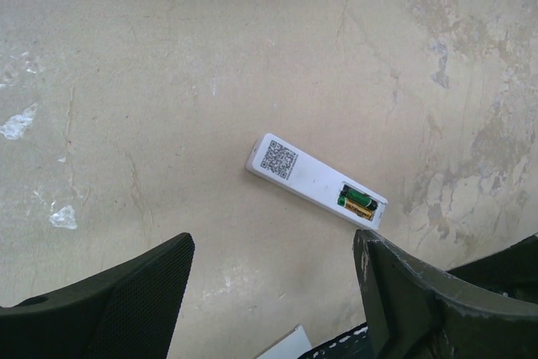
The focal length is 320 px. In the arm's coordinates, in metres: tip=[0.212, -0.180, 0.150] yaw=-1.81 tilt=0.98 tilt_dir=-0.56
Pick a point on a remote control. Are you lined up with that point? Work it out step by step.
Remote control: pixel (313, 179)
Going straight down, the gripper lands at: (215, 220)
Offset right in the image ≈ 0.083 m
Offset up in the image ≈ 0.036 m
Image right, in the arm's axes = (cos(yaw), sin(yaw)) = (cos(-1.81), sin(-1.81)) = (-0.237, -0.972)
Image up, in the arm's axes = (-sin(yaw), cos(yaw)) = (0.972, -0.237)
Move = offset right · image right + offset up · image up = 0.083 · (-0.237, -0.972) + 0.036 · (0.972, -0.237) = (0.015, -0.089) m
Target = tip + move = (0.212, -0.180) + (0.015, -0.089) = (0.227, -0.269) m
Length of the move = √(0.015² + (-0.089)²) = 0.090 m
Lined up (within 0.02 m)? 0.090 ≥ 0.02, so no
